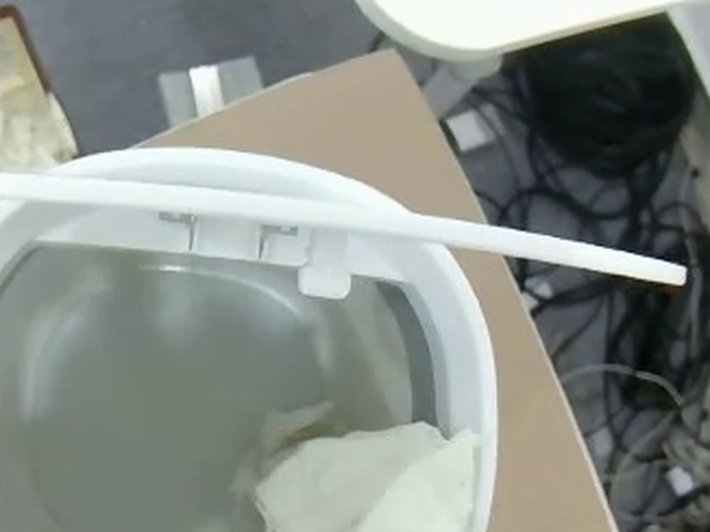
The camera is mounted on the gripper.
**Let me know the depth of the point at (216,164). Report lengths in m.**
0.161 meters

**which one closer to camera, the point at (151,5) or the point at (201,223)?**
the point at (201,223)

**Am I right that the point at (475,317) is closer to the camera than the point at (597,306), or not? Reply YES or NO.**
YES

**How far into the scene is the point at (436,155), counting from the camera? Report lengths in m.**
0.335 meters

